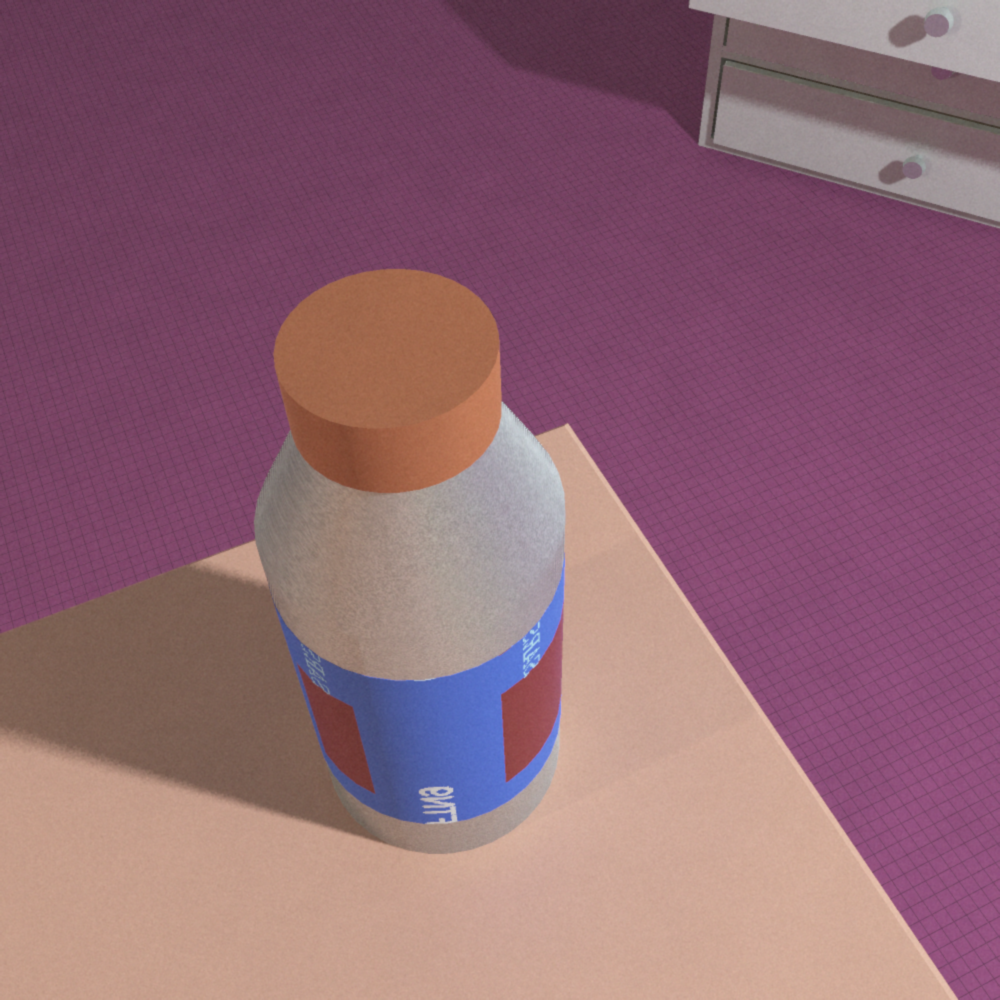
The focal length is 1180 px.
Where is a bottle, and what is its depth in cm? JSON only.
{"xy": [416, 561], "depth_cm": 16.5}
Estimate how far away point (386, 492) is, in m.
0.158
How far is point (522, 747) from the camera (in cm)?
21.1
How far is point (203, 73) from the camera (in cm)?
176.7
